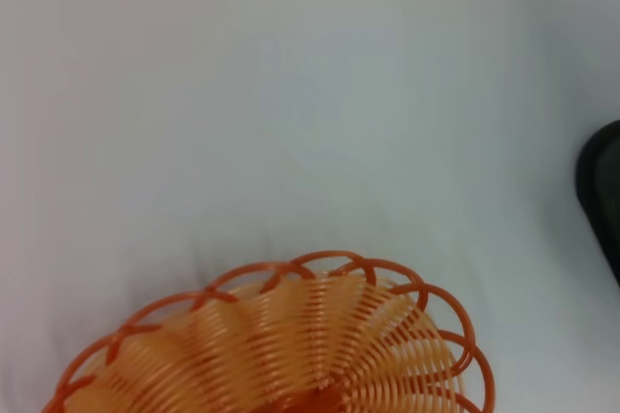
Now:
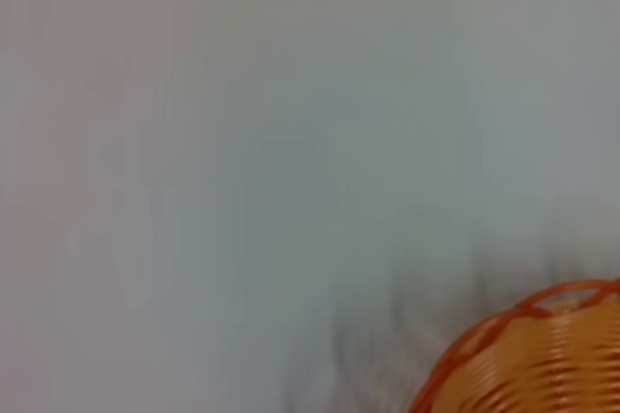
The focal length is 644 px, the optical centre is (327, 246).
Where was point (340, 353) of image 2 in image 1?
[18, 391]
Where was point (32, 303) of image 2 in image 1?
out of view
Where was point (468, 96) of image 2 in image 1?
[100, 141]
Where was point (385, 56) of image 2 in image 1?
[12, 120]
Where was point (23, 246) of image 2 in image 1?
out of view
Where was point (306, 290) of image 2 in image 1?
out of view
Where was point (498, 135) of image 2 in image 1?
[133, 170]
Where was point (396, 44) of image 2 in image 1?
[22, 108]
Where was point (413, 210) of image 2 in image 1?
[66, 251]
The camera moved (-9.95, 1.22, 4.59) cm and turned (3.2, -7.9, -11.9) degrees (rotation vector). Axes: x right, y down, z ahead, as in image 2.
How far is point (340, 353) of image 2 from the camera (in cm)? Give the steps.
In image 1: (18, 391)
Lens distortion: small
Corrected for the turn = (18, 391) rotated by (-3.2, 7.9, 11.9) degrees = (93, 364)
Shift in x = 93 - 340 = -247 px
Pixels from centre = 93 - 327 = -234 px
Depth = (focal length * move right - pixels from centre * move ahead) / shift = (644 * (-9.95) - (-234) * 4.59) / (-247) = (-6407.8 - (-1074.06)) / (-247) = -5333.74 / (-247) = 21.6 cm
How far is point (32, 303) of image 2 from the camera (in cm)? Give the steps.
In image 1: out of view, so can't triangulate
Depth by eye ~ 21.3 cm
